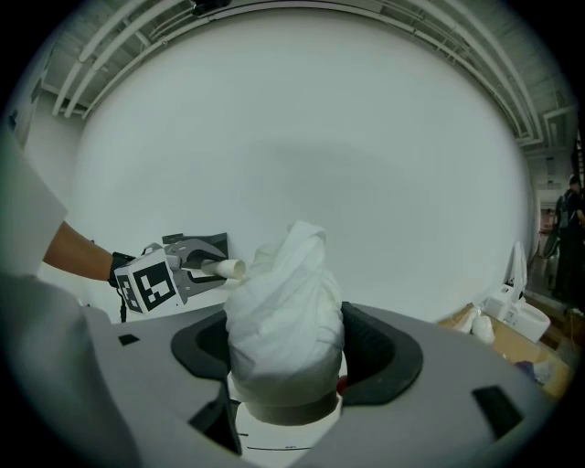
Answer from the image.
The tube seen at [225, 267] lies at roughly 26.7 cm from the camera.
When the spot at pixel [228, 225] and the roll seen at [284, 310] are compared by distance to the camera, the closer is the roll seen at [284, 310].
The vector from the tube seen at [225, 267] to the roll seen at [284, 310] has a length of 23.2 cm.
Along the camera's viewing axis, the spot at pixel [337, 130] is 34.4 cm out.
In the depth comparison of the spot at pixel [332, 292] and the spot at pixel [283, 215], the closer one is the spot at pixel [332, 292].
